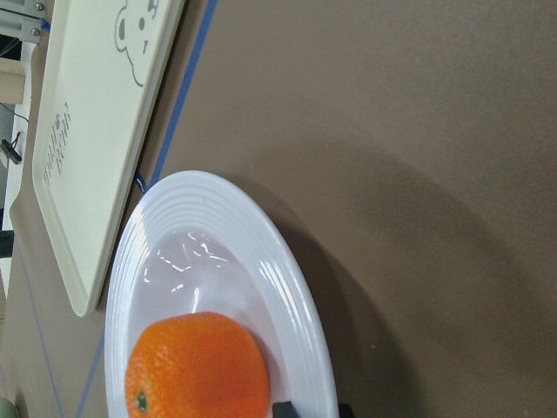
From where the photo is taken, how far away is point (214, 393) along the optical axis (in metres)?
0.16

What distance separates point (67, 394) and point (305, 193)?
1.560 ft

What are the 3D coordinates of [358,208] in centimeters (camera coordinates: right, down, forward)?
(3.3, 0.0, 16.7)

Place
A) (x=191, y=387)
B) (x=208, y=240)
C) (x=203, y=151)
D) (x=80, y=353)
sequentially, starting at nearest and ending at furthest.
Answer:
(x=191, y=387)
(x=208, y=240)
(x=203, y=151)
(x=80, y=353)

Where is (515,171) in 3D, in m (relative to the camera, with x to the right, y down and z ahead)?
(0.073, -0.011, 0.124)

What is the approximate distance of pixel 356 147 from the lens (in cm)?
16.7

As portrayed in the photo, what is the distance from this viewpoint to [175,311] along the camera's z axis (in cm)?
23.5

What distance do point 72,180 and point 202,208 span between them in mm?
323

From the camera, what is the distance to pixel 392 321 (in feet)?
0.51

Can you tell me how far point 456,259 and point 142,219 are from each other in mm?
171

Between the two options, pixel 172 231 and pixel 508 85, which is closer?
pixel 508 85

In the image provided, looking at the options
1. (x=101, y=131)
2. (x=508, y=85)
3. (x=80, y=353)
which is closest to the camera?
(x=508, y=85)

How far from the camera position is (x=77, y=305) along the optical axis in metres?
0.41

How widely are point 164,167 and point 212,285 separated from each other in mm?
114

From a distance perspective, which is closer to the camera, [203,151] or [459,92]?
[459,92]

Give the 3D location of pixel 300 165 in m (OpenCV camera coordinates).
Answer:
(0.010, -0.020, 0.191)

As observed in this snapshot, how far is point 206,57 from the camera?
0.25 meters

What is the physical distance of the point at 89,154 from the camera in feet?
1.32

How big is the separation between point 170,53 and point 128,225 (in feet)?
0.41

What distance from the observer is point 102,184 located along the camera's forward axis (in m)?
0.38

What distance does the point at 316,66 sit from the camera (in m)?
0.18

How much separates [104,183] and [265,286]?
27.8 centimetres
